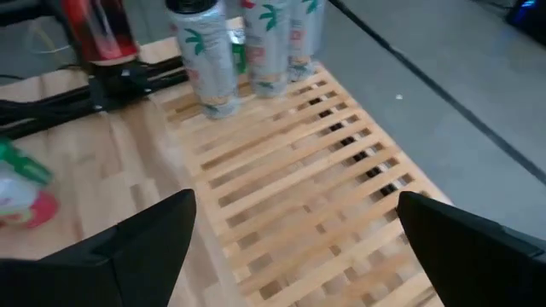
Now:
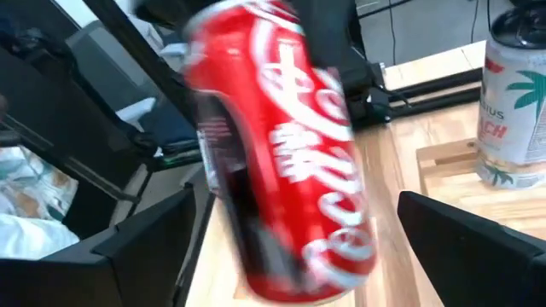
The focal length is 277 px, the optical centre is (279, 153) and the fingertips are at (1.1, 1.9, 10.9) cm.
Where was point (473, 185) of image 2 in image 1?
[202, 121]
